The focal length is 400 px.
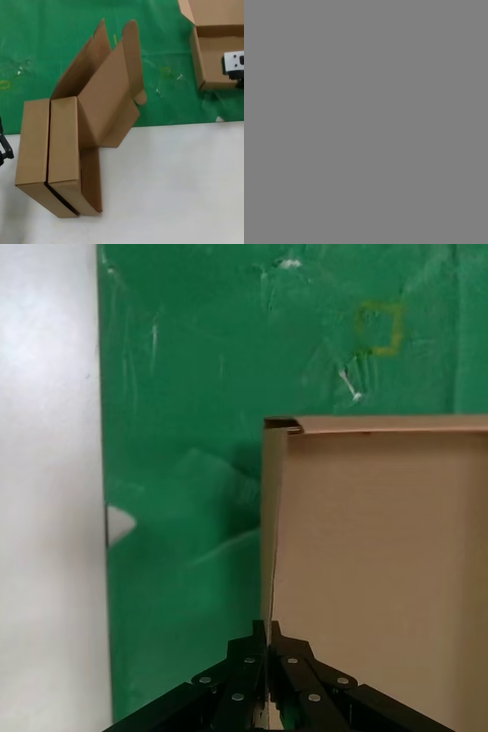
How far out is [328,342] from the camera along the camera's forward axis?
27.3 centimetres

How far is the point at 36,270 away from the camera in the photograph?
0.208 m

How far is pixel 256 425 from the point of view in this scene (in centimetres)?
26.0

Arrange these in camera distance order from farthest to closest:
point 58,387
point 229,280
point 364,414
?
point 364,414
point 229,280
point 58,387

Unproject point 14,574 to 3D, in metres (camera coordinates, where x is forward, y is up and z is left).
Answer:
(0.219, -0.049, 0.128)

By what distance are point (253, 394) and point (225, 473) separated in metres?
0.054

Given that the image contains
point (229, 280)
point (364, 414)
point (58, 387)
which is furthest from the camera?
point (364, 414)

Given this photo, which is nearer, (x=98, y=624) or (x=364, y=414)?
(x=98, y=624)

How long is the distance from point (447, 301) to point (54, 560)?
33.5cm

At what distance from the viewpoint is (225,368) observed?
249mm

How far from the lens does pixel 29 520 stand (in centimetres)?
21.9

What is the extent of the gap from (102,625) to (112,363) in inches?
6.12

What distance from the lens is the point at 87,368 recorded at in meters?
0.221

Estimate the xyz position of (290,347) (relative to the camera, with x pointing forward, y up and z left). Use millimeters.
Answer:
(264, 93, -31)

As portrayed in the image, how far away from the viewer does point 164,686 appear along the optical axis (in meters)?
0.257

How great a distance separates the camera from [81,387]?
221mm

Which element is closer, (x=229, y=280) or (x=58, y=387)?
(x=58, y=387)

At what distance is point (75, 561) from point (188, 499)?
0.247 feet

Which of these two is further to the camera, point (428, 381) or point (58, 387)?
point (428, 381)

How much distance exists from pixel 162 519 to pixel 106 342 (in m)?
0.107

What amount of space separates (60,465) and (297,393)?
0.155m

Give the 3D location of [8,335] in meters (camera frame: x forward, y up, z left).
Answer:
(0.206, 0.081, 0.124)

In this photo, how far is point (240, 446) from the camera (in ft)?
0.846
